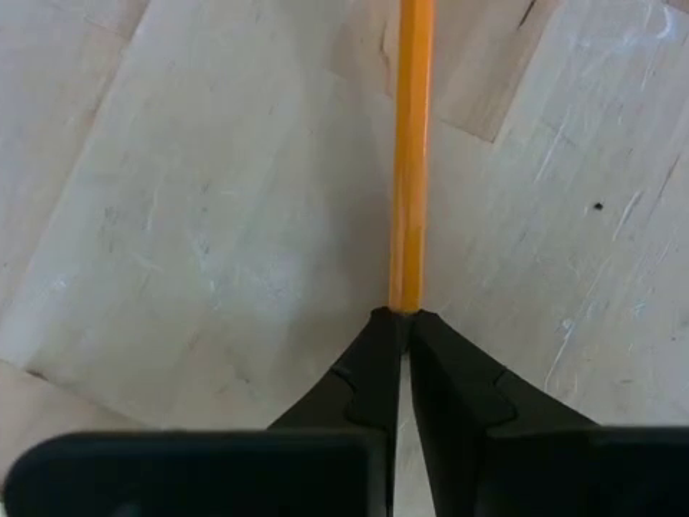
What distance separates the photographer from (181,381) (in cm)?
10.7

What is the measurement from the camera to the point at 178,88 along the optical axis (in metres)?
0.11

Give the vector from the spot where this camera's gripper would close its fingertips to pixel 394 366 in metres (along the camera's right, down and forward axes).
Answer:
(-0.008, -0.001, -0.031)

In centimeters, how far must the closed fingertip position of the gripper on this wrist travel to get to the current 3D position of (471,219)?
3.0

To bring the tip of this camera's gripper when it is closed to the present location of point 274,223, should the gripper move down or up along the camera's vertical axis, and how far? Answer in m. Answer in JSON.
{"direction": "up", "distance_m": 0.026}

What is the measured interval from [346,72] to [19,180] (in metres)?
0.08

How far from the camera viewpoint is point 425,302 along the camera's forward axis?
0.345 ft

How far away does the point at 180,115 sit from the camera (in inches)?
4.19

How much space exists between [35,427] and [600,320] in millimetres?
130

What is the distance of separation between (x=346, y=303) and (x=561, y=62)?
74 mm

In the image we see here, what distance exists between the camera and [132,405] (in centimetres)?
10.7

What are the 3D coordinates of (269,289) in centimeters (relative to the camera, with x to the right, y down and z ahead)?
(-1.7, 0.7, 10.6)

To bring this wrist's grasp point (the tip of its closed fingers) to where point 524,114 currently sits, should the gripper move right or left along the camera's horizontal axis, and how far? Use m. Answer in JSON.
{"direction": "right", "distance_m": 0.025}

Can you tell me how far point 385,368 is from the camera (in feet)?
0.25

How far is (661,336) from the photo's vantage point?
0.10m

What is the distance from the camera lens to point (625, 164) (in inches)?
4.08

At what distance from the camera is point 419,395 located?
9.2cm

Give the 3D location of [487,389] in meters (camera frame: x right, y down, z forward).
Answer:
(0.021, 0.019, 0.068)

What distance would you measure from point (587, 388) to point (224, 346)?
8.3cm

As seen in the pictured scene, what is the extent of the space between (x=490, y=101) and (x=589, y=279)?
46 millimetres

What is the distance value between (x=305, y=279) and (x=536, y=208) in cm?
5.5

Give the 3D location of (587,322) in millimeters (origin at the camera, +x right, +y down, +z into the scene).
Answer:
(56, 15, 104)
